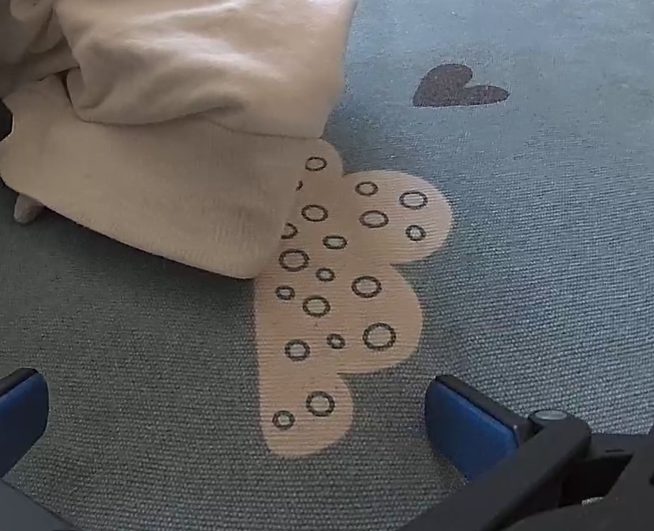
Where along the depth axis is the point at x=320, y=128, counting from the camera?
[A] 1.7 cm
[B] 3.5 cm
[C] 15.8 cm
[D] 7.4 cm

C

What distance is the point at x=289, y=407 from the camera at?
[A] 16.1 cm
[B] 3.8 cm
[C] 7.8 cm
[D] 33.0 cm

A

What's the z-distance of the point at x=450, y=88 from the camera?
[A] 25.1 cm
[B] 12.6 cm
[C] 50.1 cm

A

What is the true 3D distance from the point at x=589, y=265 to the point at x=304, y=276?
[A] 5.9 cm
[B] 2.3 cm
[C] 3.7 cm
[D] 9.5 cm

D

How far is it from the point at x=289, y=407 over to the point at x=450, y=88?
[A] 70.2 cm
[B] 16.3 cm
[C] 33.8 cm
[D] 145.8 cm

B

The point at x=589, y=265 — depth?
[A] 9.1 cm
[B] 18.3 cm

B

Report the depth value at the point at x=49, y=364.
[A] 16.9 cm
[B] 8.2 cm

A

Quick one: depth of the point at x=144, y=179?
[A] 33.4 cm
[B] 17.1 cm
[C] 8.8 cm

B

